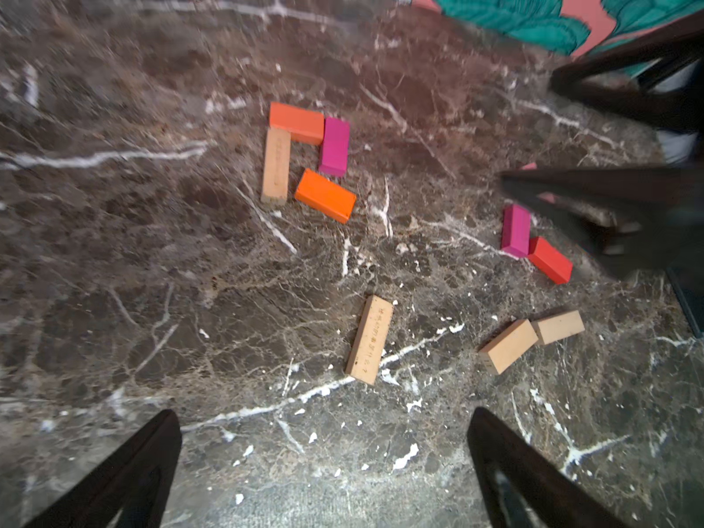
what's the real distance the point at 392,329 to the point at 138,496
Measure in cm. Number only.

25.8

I need to know: is the point at 78,325 nearer the camera than the point at 665,372 is? Return a boolean.

True

Estimate the true distance between the point at 643,265 and the point at 665,372. Measure in cm. Number only.

46.1

Of the point at 1,74 and the point at 138,496, is the latter farther from the camera? Return a boolean.

False

Given the point at 242,376 and the point at 643,265, return the one closer to the camera.

point at 643,265

What is the depth value of the point at 392,329 (cm)? Number only.

31.5

